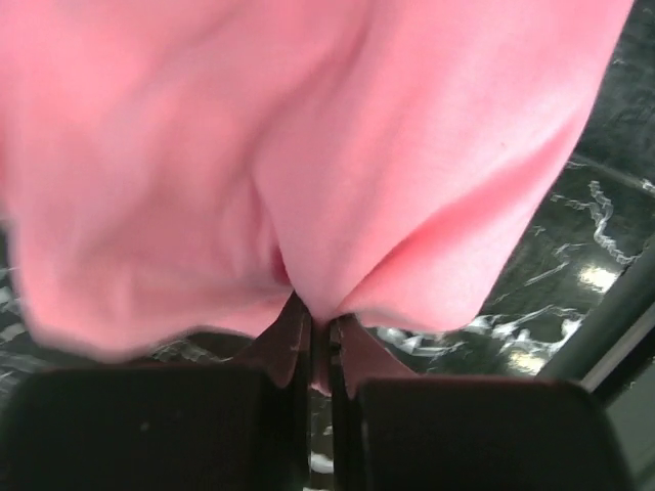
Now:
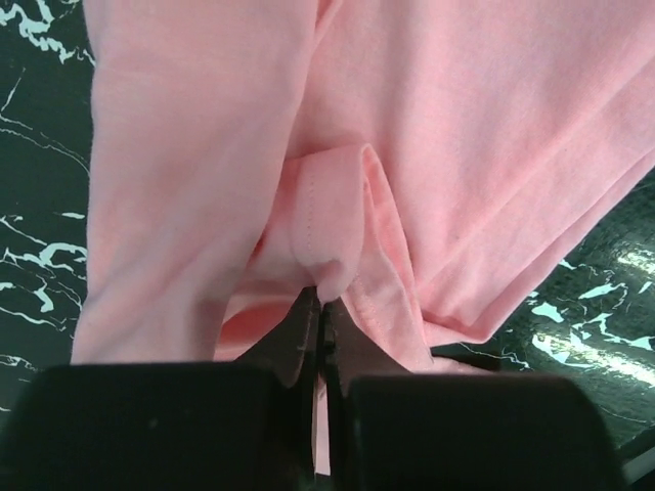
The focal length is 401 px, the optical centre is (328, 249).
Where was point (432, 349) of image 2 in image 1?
hidden
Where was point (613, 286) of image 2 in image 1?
hidden
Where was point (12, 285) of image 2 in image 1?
out of view
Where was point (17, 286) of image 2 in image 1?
out of view
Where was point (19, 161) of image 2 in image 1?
out of view
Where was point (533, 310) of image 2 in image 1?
hidden
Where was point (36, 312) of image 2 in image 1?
out of view
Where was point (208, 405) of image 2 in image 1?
on the gripper
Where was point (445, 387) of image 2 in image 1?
on the gripper
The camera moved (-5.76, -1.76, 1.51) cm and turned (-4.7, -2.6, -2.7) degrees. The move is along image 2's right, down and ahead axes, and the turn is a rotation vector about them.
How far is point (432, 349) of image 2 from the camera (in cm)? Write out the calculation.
In image 1: hidden, so can't triangulate
Depth ≈ 18.5 cm
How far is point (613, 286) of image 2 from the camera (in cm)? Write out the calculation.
In image 1: hidden, so can't triangulate
Depth ≈ 15.7 cm
